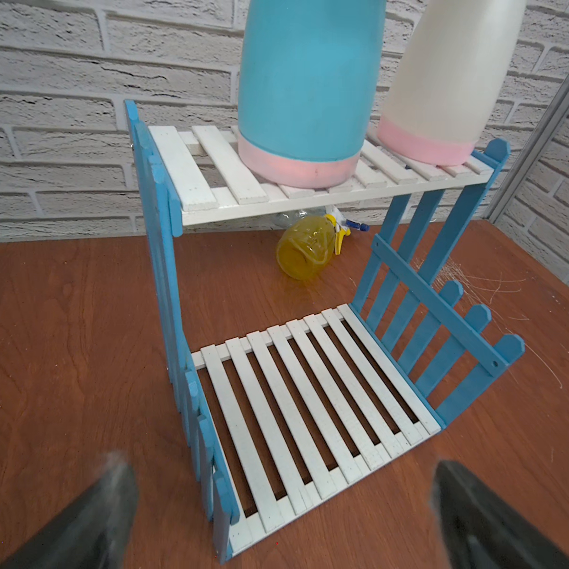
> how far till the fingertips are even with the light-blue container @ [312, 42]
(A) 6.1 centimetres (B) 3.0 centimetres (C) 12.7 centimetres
(C) 12.7 centimetres
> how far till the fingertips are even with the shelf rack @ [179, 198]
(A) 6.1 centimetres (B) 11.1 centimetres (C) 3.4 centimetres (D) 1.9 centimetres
(B) 11.1 centimetres
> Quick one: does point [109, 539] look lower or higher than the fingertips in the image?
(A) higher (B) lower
(B) lower
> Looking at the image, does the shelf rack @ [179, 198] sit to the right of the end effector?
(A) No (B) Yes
(A) No
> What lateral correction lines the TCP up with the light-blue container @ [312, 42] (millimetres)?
Right: 12 millimetres
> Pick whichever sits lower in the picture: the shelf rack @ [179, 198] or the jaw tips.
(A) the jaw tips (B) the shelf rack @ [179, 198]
(A) the jaw tips
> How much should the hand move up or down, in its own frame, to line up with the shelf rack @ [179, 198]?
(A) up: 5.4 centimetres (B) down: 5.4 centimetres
(A) up: 5.4 centimetres
